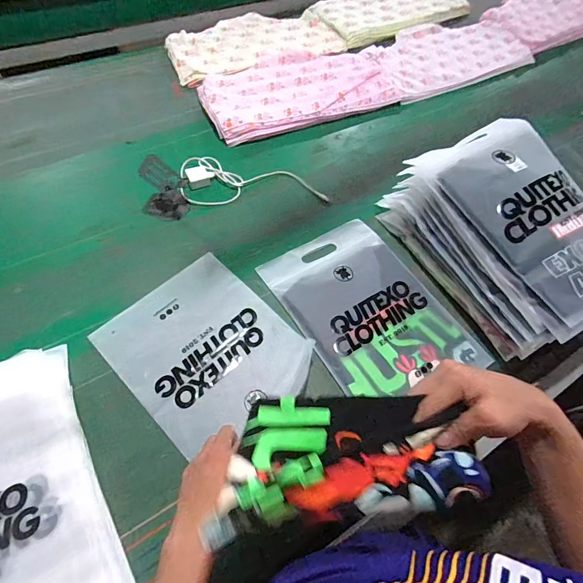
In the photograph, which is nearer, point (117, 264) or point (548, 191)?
point (548, 191)

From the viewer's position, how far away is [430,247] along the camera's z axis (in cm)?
65.8

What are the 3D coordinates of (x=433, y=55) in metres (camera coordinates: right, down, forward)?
(0.417, -0.695, 1.076)

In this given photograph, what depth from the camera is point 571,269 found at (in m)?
0.513

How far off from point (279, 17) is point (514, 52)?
0.730m

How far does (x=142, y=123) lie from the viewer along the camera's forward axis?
90.9 cm

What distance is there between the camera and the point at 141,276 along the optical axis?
671 mm

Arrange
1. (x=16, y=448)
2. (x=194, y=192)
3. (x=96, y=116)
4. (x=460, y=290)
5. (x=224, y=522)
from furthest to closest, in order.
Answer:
(x=96, y=116), (x=194, y=192), (x=460, y=290), (x=16, y=448), (x=224, y=522)

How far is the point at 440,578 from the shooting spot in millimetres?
311

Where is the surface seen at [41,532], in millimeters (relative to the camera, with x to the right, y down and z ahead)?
(-301, 290, 439)

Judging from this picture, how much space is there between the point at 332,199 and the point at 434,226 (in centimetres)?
23.0

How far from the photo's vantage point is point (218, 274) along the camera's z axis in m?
0.668

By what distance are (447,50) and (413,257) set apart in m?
0.801

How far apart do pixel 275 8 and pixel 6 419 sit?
1325 millimetres

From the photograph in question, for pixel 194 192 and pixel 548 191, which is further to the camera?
pixel 194 192

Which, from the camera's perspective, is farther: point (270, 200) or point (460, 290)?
point (270, 200)

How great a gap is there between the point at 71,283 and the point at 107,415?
0.269 meters

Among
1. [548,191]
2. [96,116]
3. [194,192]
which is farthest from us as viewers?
[96,116]

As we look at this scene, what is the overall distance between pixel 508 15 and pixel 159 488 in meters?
1.702

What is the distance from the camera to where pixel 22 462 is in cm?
47.4

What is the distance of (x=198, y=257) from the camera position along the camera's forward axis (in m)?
0.685

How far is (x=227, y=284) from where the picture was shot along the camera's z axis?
0.657 m

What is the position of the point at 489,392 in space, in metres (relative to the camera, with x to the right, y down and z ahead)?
(0.178, 0.091, 0.329)
